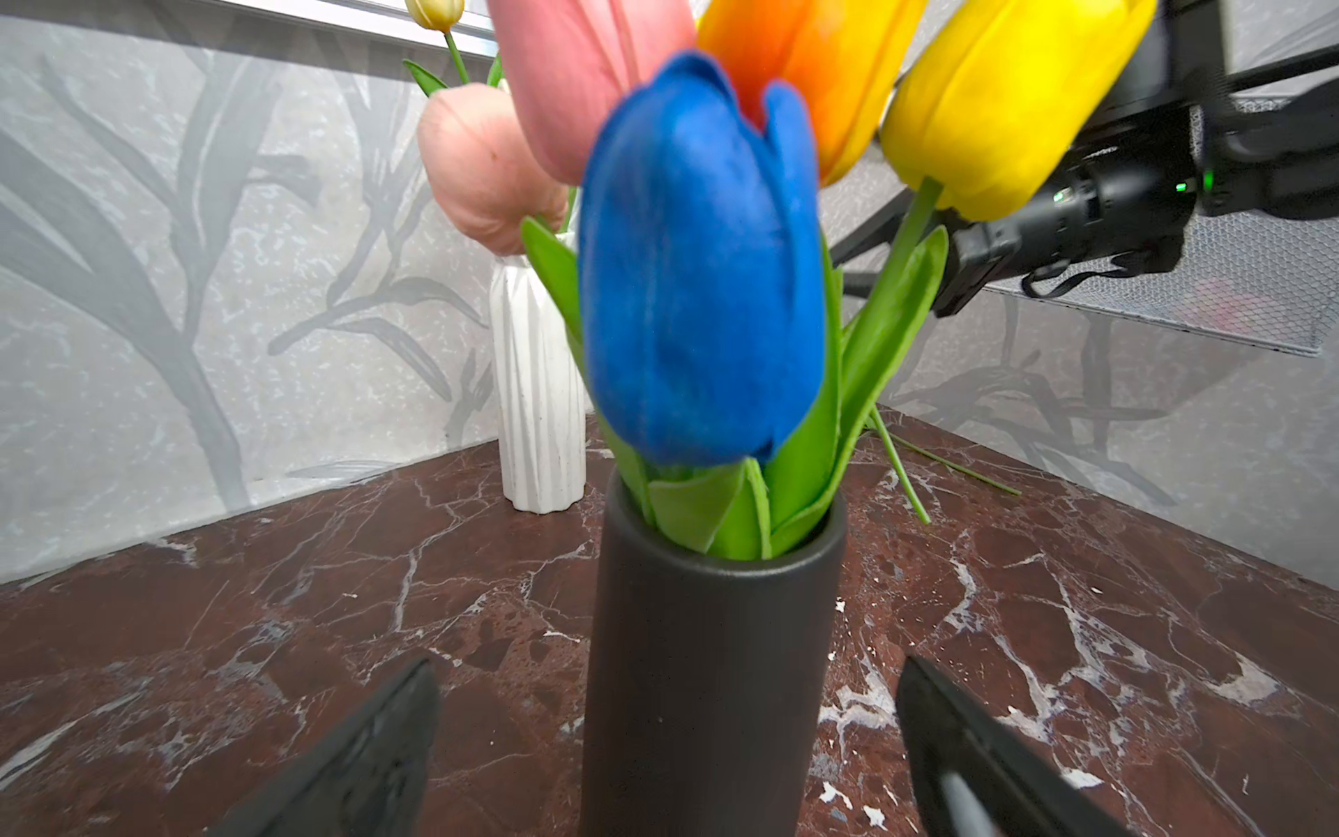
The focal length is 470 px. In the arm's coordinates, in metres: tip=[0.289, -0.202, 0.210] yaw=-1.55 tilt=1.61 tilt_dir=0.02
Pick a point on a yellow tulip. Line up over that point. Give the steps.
Yellow tulip: at (1001, 91)
Spot straight below the gripper: below the image
Offset right in the image ≈ 0.054 m
Offset up in the image ≈ 0.030 m
Image right, in the arm's axes = (cos(yaw), sin(yaw)) = (cos(-1.55), sin(-1.55)) = (0.021, -1.000)
Image up, in the arm's axes = (-sin(yaw), cos(yaw)) = (1.000, 0.021)
Move = offset right × image right + offset up × image up = 0.054 × (0.021, -1.000) + 0.030 × (1.000, 0.021) = (0.031, -0.053) m
New position = tip + move = (0.289, -0.202) + (0.031, -0.053) = (0.320, -0.255) m
Length of the move = √(0.031² + (-0.053)²) = 0.061 m
Lined up already (within 0.02 m)? 0.061 ≥ 0.02, so no
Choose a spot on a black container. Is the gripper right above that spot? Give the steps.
Black container: at (713, 632)
Spot straight below the gripper: below the image
Offset right in the image ≈ 0.011 m
Offset up in the image ≈ 0.015 m
Image right, in the arm's axes = (cos(yaw), sin(yaw)) = (cos(-1.55), sin(-1.55)) = (0.021, -1.000)
Image up, in the arm's axes = (-sin(yaw), cos(yaw)) = (1.000, 0.021)
Move = offset right × image right + offset up × image up = 0.011 × (0.021, -1.000) + 0.015 × (1.000, 0.021) = (0.015, -0.011) m
New position = tip + move = (0.289, -0.202) + (0.015, -0.011) = (0.304, -0.213) m
Length of the move = √(0.015² + (-0.011)²) = 0.019 m
Lined up (within 0.02 m)? 0.019 < 0.02, so yes
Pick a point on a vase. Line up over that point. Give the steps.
Vase: at (541, 390)
Spot straight below the gripper: below the image
Offset right in the image ≈ -0.101 m
Offset up in the image ≈ 0.317 m
Image right, in the arm's axes = (cos(yaw), sin(yaw)) = (cos(-1.55), sin(-1.55)) = (0.021, -1.000)
Image up, in the arm's axes = (-sin(yaw), cos(yaw)) = (1.000, 0.021)
Move = offset right × image right + offset up × image up = -0.101 × (0.021, -1.000) + 0.317 × (1.000, 0.021) = (0.315, 0.108) m
New position = tip + move = (0.289, -0.202) + (0.315, 0.108) = (0.604, -0.094) m
Length of the move = √(0.315² + 0.108²) = 0.333 m
Lined up already (within 0.02 m)? 0.333 ≥ 0.02, so no
